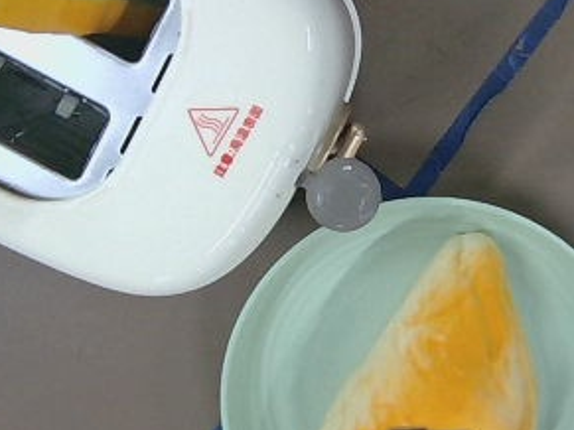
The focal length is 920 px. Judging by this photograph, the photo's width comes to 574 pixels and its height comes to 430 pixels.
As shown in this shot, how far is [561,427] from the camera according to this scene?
44.5 cm

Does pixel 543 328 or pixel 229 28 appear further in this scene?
pixel 543 328

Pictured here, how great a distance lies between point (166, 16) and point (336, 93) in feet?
0.186

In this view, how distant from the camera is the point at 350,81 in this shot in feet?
0.973

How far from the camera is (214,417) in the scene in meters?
0.467

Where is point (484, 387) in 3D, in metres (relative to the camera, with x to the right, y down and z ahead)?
(0.087, 0.076, 0.405)

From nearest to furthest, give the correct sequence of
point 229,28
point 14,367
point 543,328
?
point 229,28, point 543,328, point 14,367

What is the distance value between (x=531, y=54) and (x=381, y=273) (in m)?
0.125

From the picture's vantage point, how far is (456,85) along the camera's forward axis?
1.389 ft

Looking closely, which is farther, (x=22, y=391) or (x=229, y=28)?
(x=22, y=391)

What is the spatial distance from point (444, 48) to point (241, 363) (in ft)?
0.580

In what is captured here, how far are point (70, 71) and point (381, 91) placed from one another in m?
0.183

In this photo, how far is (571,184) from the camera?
1.404 ft

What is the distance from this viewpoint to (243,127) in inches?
10.88

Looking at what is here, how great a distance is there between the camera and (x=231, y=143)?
0.278 metres

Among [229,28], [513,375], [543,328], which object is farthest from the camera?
[543,328]

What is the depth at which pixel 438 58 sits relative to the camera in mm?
421

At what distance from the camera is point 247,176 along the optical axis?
0.919ft

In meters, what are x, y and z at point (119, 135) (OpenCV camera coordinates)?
(-0.051, -0.025, 0.284)

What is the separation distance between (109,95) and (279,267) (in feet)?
0.519

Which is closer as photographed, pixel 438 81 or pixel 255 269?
pixel 438 81

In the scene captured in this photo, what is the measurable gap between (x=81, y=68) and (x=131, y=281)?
0.068 meters

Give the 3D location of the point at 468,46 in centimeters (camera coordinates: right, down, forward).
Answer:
(8.5, -7.9, 41.9)
